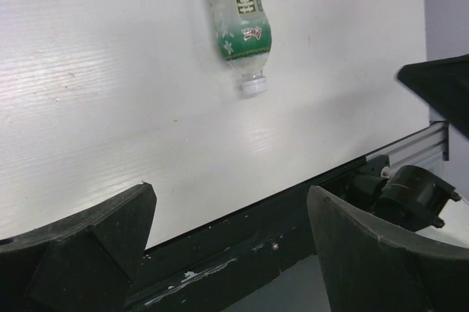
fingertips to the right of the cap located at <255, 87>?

No

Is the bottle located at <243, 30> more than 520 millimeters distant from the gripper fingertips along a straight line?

No

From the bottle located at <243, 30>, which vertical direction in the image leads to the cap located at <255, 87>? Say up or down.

Down

